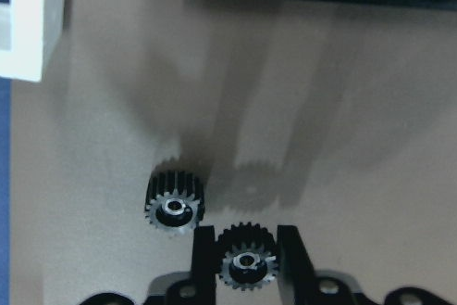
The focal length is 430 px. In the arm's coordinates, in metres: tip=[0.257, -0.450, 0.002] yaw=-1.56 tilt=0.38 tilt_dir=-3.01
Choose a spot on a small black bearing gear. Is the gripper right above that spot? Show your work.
Small black bearing gear: at (246, 260)
Where the gripper would land: (245, 252)
Offset right in the image ≈ -0.001 m
Offset up in the image ≈ 0.005 m
Image right, in the arm's axes = (cos(yaw), sin(yaw)) = (cos(-1.56), sin(-1.56)) = (0.011, -1.000)
Image up, in the arm's axes = (-sin(yaw), cos(yaw)) = (1.000, 0.011)
Move = offset right * image right + offset up * image up = -0.001 * (0.011, -1.000) + 0.005 * (1.000, 0.011) = (0.005, 0.001) m
Target = tip + move = (0.257, -0.450) + (0.005, 0.001) = (0.262, -0.449) m
Length of the move = sqrt(0.005^2 + 0.001^2) = 0.005 m
Lined up (within 0.02 m)? 0.005 < 0.02, so yes
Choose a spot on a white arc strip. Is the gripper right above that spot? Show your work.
White arc strip: at (34, 13)
Where the gripper would land: (245, 252)
Offset right in the image ≈ -0.050 m
Offset up in the image ≈ 0.099 m
Image right, in the arm's axes = (cos(yaw), sin(yaw)) = (cos(-1.56), sin(-1.56)) = (0.011, -1.000)
Image up, in the arm's axes = (-sin(yaw), cos(yaw)) = (1.000, 0.011)
Move = offset right * image right + offset up * image up = -0.050 * (0.011, -1.000) + 0.099 * (1.000, 0.011) = (0.098, 0.051) m
Target = tip + move = (0.257, -0.450) + (0.098, 0.051) = (0.355, -0.399) m
Length of the move = sqrt(0.098^2 + 0.051^2) = 0.110 m
Lined up (within 0.02 m)? 0.110 >= 0.02, so no
